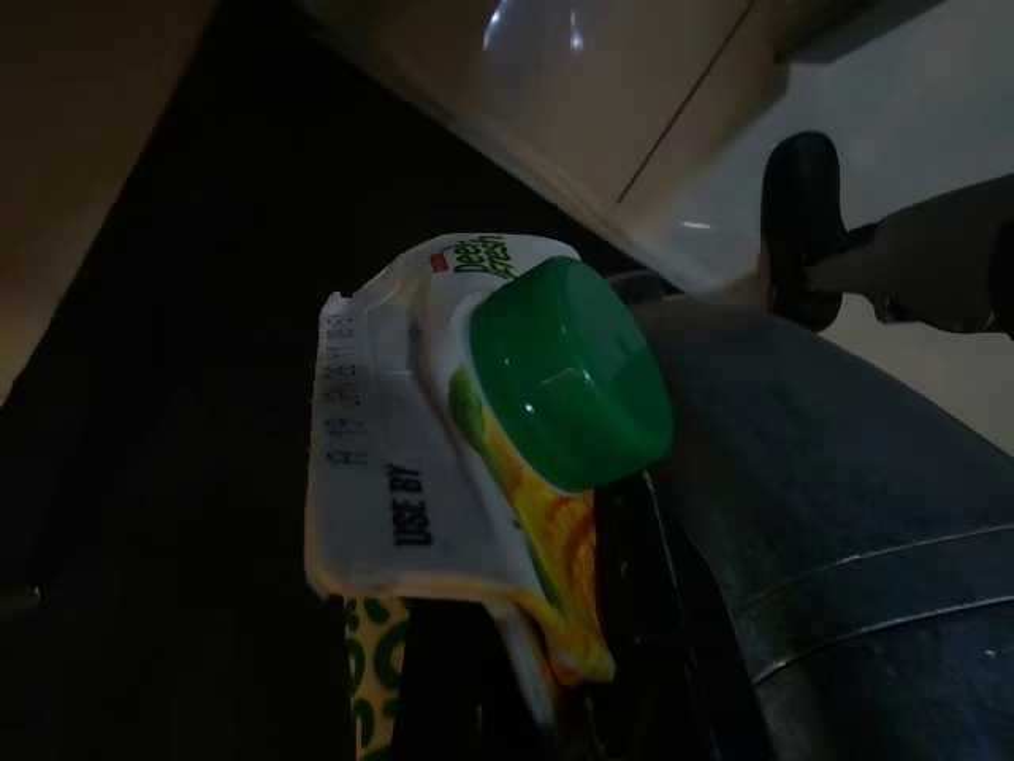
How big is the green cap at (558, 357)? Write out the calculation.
True size ≈ 2.4 cm
Opposite edges: (516, 281), (624, 475)
Size in the image = √((624 - 516)² + (475 - 281)²) = 222 px
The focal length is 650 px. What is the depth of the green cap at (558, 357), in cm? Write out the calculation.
Distance = focal length · true size / size in the image = 650 · 2.4 / 222 = 7.0 cm
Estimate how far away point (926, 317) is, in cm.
42.1
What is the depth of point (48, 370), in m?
0.57
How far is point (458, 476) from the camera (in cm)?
6.5
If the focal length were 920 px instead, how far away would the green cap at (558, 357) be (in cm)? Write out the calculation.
Distance = focal length · true size / size in the image = 920 · 2.4 / 222 = 9.9 cm
